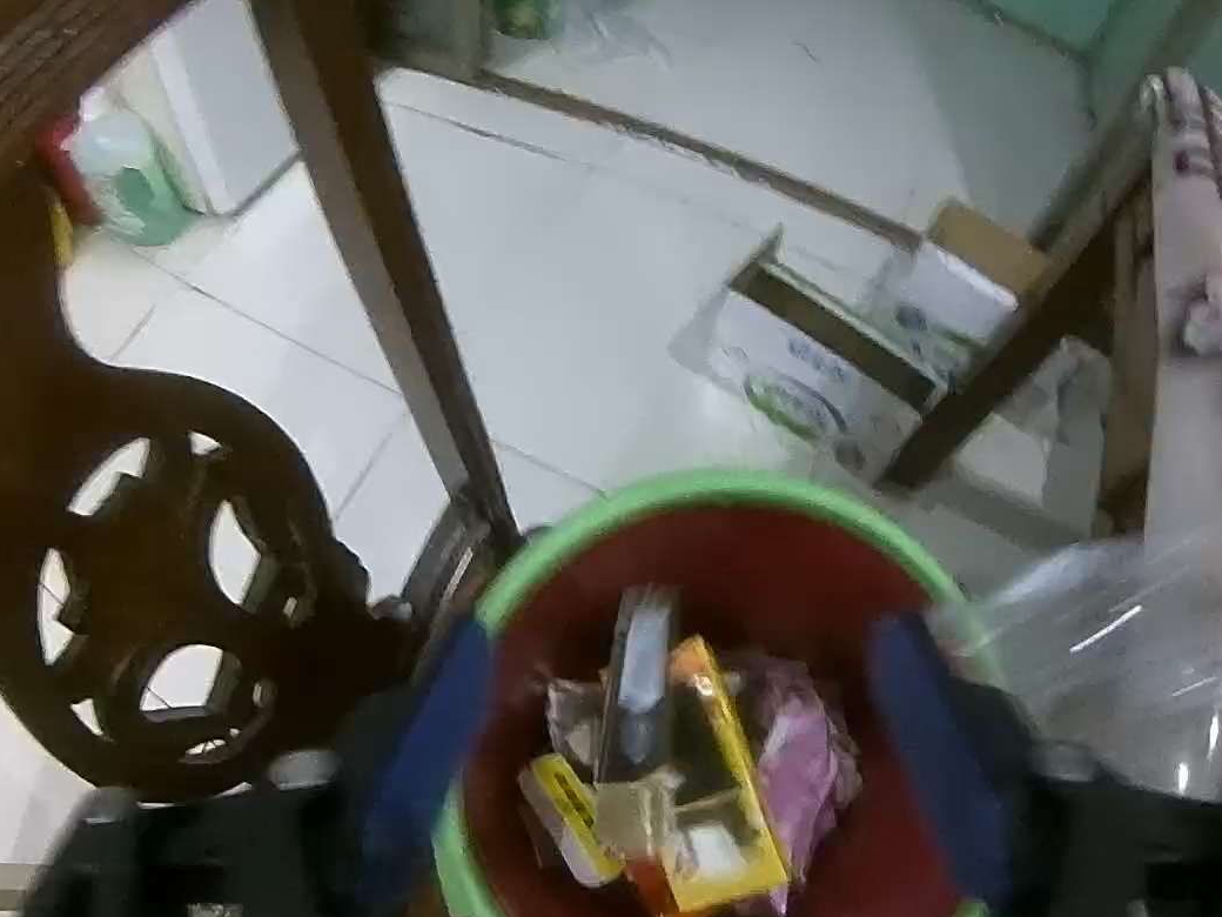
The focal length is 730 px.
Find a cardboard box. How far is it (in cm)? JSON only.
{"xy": [787, 348], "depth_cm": 98.8}
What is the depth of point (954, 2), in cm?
200.9
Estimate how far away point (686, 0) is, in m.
1.708
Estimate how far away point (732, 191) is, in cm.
134.9
